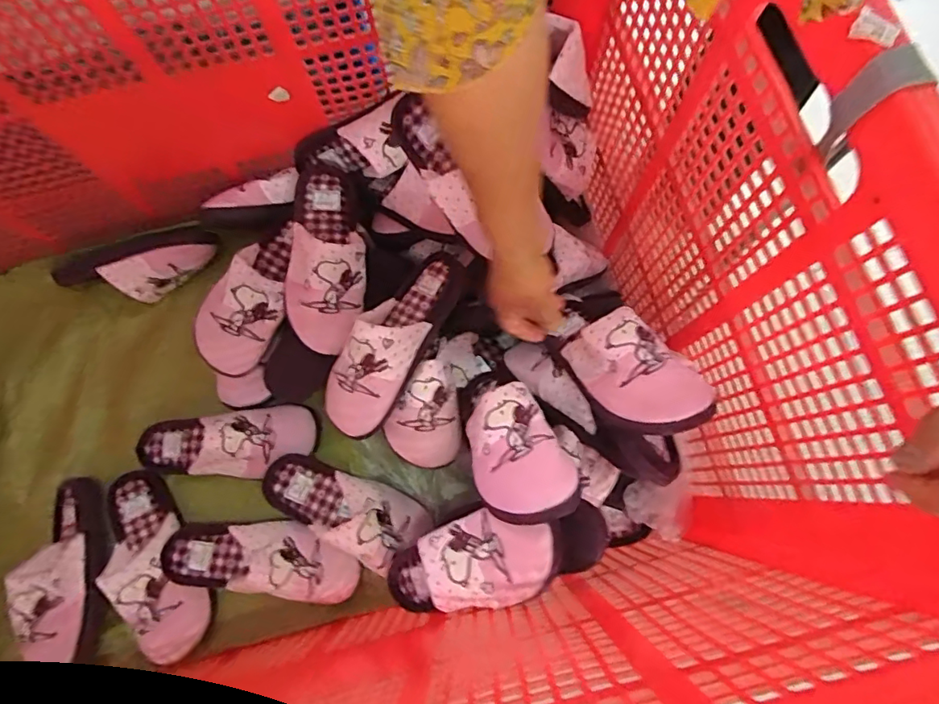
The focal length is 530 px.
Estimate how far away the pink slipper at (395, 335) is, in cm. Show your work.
Edge pixels: (445, 252), (337, 429)
True size across the view: about 24.5 cm
Apparent size = sqrt((445 - 337)^2 + (429 - 252)^2) = 207 px
Depth = focal length * true size / apparent size = 530 * 24.5 / 207 = 62.7 cm
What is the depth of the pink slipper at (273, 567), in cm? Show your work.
Edge pixels: (167, 542), (362, 571)
True size across the view: about 24.5 cm
Apparent size = sqrt((362 - 167)^2 + (571 - 542)^2) = 197 px
Depth = focal length * true size / apparent size = 530 * 24.5 / 197 = 65.9 cm
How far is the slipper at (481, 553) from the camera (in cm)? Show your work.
Edge pixels: (389, 569), (555, 554)
True size across the view: about 18.1 cm
Apparent size = sqrt((555 - 389)^2 + (569 - 554)^2) = 167 px
Depth = focal length * true size / apparent size = 530 * 18.1 / 167 = 57.4 cm
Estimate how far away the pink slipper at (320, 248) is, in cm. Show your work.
Edge pixels: (339, 169), (316, 353)
True size across the view: about 23.5 cm
Apparent size = sqrt((339 - 316)^2 + (353 - 169)^2) = 185 px
Depth = focal length * true size / apparent size = 530 * 23.5 / 185 = 67.3 cm
